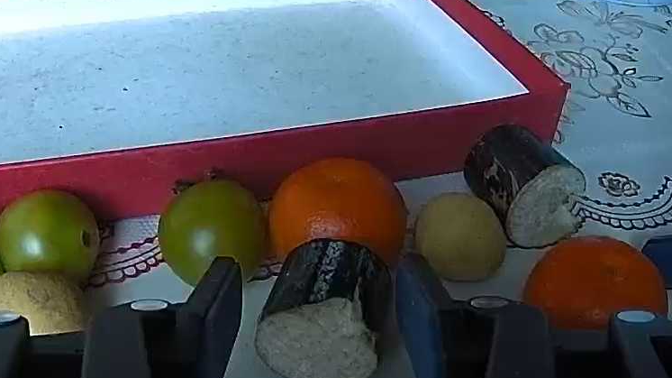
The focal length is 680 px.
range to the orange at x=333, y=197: 201 mm.
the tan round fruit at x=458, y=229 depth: 208 mm.
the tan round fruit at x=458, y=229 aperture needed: 30 mm.
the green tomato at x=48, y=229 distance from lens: 189 mm.
